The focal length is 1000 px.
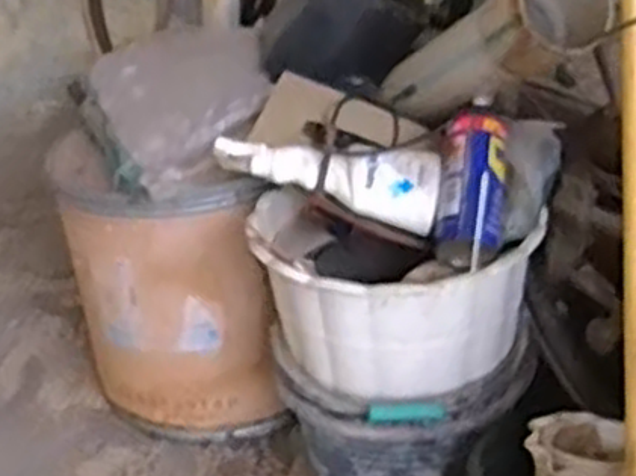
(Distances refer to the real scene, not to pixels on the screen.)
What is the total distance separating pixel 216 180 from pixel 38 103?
5.130 feet

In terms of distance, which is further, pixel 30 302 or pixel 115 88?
pixel 30 302

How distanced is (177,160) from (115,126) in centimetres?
11.2

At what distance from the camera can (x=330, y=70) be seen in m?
1.232

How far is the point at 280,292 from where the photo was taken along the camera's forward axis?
3.652ft

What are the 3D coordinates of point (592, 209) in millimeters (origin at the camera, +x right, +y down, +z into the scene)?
(305, -32, 1107)

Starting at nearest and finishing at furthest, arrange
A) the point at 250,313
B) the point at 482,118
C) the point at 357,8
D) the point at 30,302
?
the point at 482,118, the point at 357,8, the point at 250,313, the point at 30,302

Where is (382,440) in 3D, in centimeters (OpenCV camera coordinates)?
(7.0, 21.6, 108.8)

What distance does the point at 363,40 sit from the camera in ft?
3.972

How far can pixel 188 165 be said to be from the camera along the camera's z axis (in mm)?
1234

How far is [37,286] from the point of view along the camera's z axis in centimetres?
188.7

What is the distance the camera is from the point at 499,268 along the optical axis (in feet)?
3.365

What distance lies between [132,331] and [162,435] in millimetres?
182

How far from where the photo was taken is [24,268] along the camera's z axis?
195.5cm

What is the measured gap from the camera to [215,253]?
129.9 cm

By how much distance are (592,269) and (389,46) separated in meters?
0.369

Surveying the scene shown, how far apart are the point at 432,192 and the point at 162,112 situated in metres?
0.393

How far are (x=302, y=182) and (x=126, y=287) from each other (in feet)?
1.230

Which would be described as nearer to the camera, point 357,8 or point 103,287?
point 357,8

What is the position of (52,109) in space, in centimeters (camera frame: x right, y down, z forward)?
(-68.3, -33.0, 257.7)

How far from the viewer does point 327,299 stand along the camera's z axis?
1.028 meters

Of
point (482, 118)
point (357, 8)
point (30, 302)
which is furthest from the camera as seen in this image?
point (30, 302)

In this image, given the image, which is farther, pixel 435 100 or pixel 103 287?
pixel 103 287
